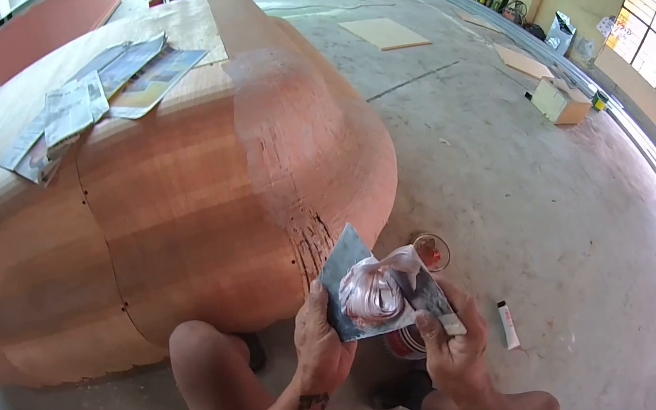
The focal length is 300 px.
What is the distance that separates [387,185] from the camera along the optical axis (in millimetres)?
703

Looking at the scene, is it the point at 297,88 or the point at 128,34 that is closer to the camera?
the point at 297,88

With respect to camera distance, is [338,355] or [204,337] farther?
[204,337]

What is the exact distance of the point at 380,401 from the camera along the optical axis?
68.3 cm

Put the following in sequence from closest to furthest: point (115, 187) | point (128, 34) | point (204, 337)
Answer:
point (204, 337)
point (115, 187)
point (128, 34)

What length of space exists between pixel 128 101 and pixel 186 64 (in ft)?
0.525

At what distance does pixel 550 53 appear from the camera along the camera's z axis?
232.2cm

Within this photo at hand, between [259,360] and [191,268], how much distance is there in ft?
1.228

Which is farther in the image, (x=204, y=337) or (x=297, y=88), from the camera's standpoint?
(x=297, y=88)

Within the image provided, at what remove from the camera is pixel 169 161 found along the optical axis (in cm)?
47.1

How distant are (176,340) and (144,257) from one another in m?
0.210

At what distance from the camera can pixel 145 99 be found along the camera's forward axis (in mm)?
470

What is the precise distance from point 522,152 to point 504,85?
2.290ft

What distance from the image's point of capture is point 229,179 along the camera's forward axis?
53.7cm

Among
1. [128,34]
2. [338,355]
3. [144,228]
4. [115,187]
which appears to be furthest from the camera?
[128,34]

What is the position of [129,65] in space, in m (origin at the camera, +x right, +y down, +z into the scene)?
(-0.481, -0.335, 0.546)

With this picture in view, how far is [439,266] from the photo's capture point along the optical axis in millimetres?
967

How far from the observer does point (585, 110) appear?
1.655 meters

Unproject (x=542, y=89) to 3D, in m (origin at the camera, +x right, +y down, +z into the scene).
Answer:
(1.441, -0.800, 1.532)

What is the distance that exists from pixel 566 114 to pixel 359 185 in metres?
1.929

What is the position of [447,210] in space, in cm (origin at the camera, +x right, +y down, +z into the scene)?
(46.8, 2.0, 111.5)

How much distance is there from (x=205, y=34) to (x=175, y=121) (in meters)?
0.365

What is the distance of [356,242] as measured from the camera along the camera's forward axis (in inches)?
14.05
